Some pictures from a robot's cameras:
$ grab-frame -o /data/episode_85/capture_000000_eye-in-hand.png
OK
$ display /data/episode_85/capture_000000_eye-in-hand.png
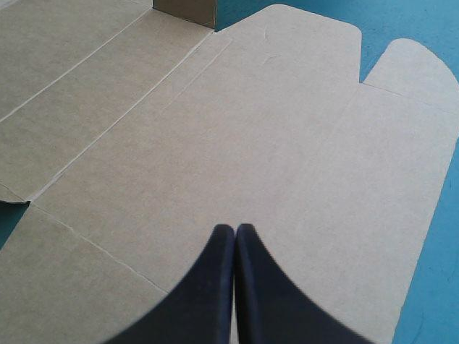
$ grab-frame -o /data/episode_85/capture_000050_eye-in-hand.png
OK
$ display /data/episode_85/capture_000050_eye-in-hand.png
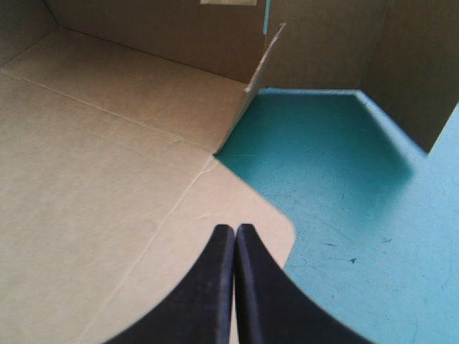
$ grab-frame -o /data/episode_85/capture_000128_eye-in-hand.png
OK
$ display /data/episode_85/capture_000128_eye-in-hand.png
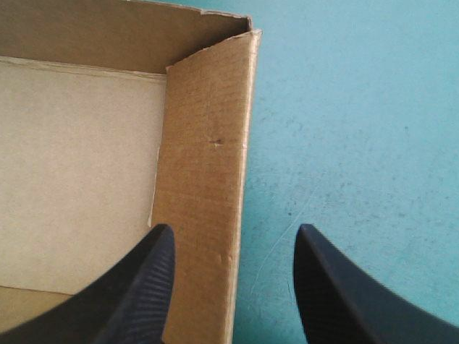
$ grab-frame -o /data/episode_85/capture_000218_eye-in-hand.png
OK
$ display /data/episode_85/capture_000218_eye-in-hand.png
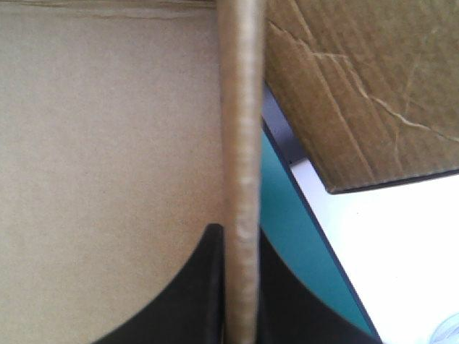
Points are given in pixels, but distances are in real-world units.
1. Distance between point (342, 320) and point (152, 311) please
37 mm
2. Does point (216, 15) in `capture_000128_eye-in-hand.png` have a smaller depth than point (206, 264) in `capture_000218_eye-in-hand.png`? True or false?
False
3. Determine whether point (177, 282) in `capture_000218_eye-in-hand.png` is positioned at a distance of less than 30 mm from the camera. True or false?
False
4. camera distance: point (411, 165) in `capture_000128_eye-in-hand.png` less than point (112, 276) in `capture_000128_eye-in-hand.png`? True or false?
False
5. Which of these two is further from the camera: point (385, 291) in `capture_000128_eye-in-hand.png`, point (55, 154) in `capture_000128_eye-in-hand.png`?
Point (55, 154) in `capture_000128_eye-in-hand.png`
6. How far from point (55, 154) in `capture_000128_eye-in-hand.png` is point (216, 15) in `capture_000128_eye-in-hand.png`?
177 mm
